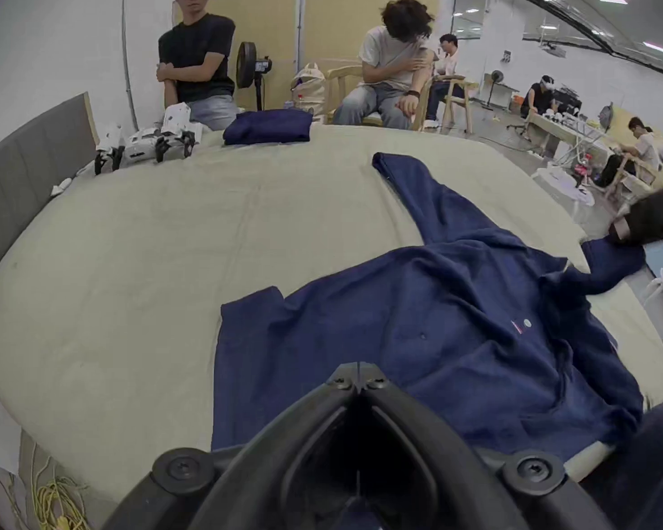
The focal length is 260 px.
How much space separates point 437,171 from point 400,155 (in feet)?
0.396

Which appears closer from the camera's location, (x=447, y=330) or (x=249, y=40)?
(x=447, y=330)

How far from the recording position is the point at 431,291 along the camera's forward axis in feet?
1.060

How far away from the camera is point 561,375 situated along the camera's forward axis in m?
0.214

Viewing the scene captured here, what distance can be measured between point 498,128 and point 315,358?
500.8cm

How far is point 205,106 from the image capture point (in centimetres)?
100.9

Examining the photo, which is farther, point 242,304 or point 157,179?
point 157,179

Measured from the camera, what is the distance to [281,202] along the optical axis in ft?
1.666

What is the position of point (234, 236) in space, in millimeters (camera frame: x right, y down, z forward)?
(-172, -49, 432)

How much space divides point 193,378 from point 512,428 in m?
0.354

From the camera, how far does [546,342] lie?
0.257 m

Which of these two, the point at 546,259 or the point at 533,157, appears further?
the point at 533,157

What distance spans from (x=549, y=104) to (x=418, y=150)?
14.557 ft

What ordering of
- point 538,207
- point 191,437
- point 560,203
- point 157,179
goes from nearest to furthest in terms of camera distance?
point 191,437
point 538,207
point 157,179
point 560,203

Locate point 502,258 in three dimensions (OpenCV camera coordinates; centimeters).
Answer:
(29.0, -0.8, 36.9)

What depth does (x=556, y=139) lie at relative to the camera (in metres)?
2.456

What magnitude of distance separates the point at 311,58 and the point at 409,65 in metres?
0.856

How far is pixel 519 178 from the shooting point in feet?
2.231

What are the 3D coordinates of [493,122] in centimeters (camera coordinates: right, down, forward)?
(306.5, -274.1, 372.6)

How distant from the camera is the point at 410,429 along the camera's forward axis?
0.066 meters

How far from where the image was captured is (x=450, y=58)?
2.185 metres

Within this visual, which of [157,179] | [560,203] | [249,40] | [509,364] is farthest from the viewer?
[249,40]

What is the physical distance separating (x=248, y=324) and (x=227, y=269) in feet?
0.376
